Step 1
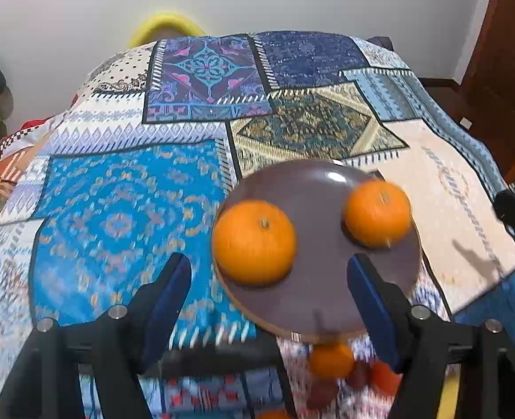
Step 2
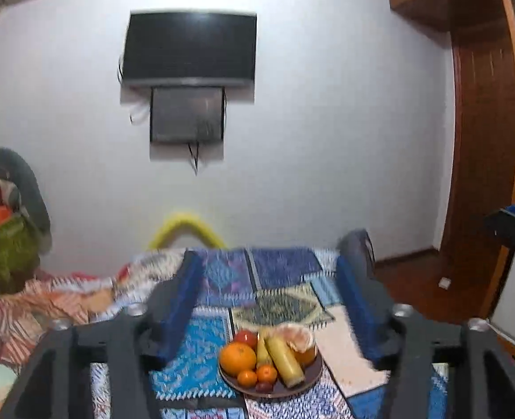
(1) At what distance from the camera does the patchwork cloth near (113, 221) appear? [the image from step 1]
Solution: 25.8 cm.
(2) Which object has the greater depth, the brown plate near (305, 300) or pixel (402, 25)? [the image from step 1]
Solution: Probably pixel (402, 25).
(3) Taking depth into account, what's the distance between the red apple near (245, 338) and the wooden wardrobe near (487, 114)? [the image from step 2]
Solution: The distance is about 217.9 cm.
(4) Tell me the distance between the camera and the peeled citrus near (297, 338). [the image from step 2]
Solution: I'd estimate 46.2 cm.
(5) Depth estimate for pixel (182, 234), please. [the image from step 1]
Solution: It's about 25.3 cm away.
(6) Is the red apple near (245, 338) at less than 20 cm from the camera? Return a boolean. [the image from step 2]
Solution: false
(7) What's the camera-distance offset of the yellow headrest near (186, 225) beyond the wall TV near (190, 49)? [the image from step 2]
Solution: My estimate is 28.8 cm.
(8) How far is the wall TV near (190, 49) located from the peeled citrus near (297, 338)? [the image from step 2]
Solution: Just about 139.4 cm.
